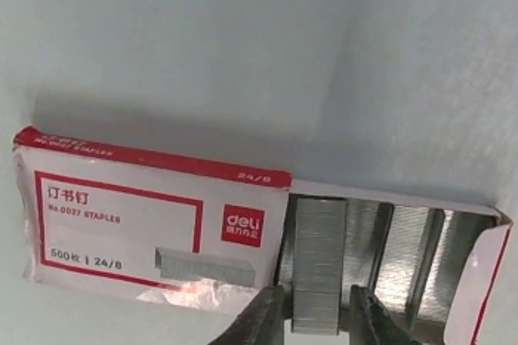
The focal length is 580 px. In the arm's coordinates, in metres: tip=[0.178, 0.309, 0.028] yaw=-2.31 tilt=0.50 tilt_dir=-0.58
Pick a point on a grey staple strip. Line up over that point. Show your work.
Grey staple strip: at (317, 262)
Spot straight below the gripper: (316, 294)
Error right in the image: about 0.000 m
Error up in the image: about 0.010 m
Image right, in the arm's axes = (cos(yaw), sin(yaw)) = (cos(-2.31), sin(-2.31)) = (-0.674, -0.739)
Image up, in the arm's axes = (-sin(yaw), cos(yaw)) = (0.739, -0.674)
Move = error right * image right + error up * image up = 0.000 * (-0.674, -0.739) + 0.010 * (0.739, -0.674) = (0.007, -0.007) m
Goal = tip + move = (0.178, 0.309) + (0.007, -0.007) = (0.185, 0.302) m
Distance to move = sqrt(0.007^2 + (-0.007)^2) = 0.010 m
Already lined up (within 0.02 m)? 0.010 < 0.02, so yes
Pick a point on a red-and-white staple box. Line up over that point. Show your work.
Red-and-white staple box: at (138, 225)
Spot straight below the gripper: (316, 294)
Error right in the image: about -0.044 m
Error up in the image: about 0.020 m
Image right, in the arm's axes = (cos(yaw), sin(yaw)) = (cos(-2.31), sin(-2.31)) = (-0.674, -0.739)
Image up, in the arm's axes = (-sin(yaw), cos(yaw)) = (0.739, -0.674)
Move = error right * image right + error up * image up = -0.044 * (-0.674, -0.739) + 0.020 * (0.739, -0.674) = (0.044, 0.019) m
Goal = tip + move = (0.178, 0.309) + (0.044, 0.019) = (0.222, 0.328) m
Distance to move = sqrt(0.044^2 + 0.019^2) = 0.048 m
Already lined up (within 0.02 m)? 0.048 >= 0.02, so no
